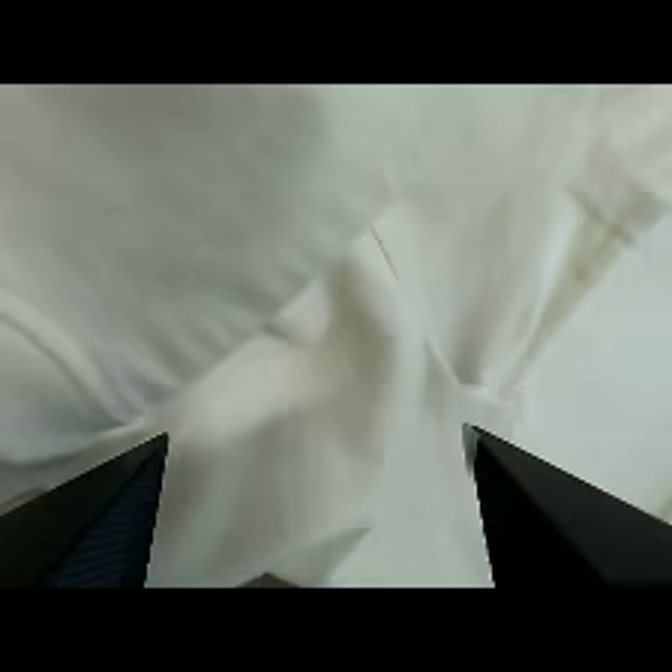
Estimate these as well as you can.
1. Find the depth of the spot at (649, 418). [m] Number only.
0.348
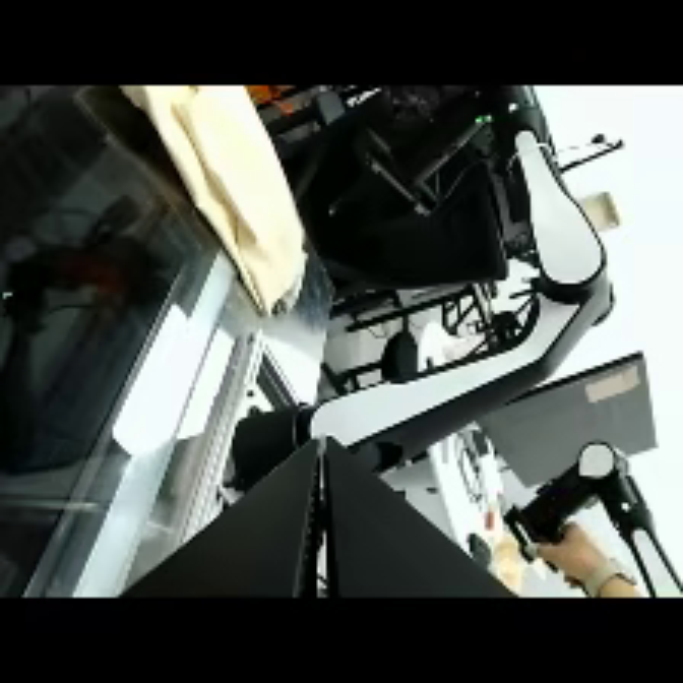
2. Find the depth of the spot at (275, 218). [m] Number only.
0.977
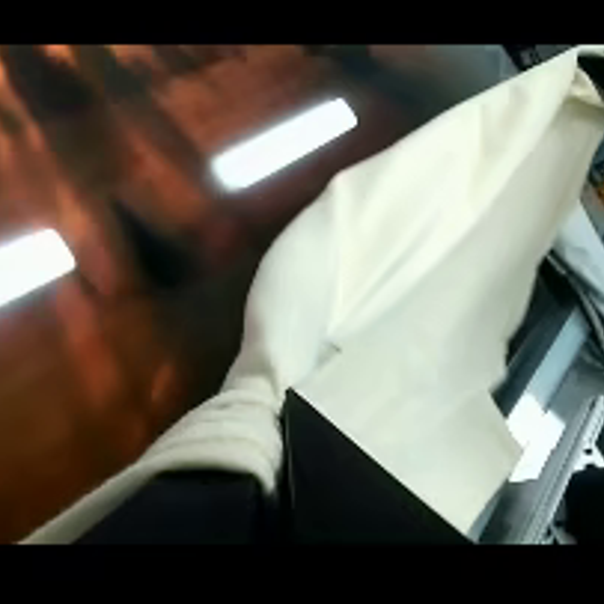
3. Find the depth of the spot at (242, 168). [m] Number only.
0.641
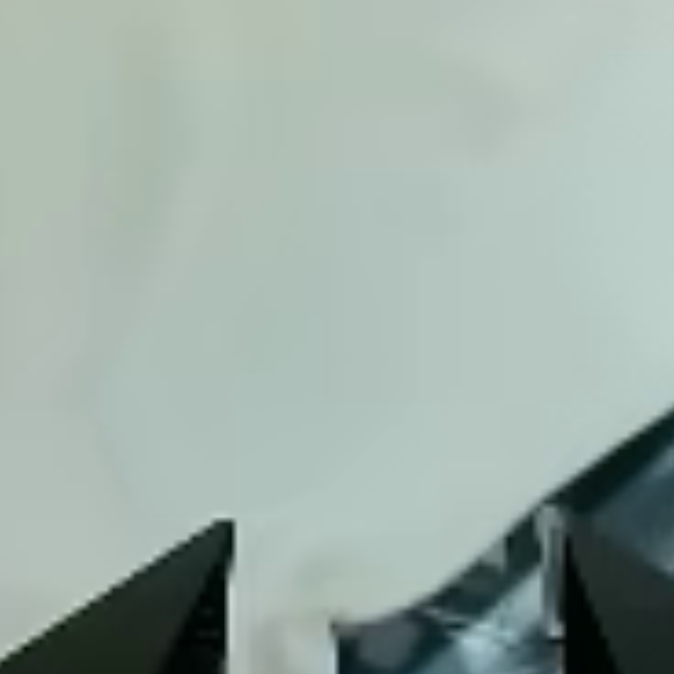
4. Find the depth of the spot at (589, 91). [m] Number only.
0.460
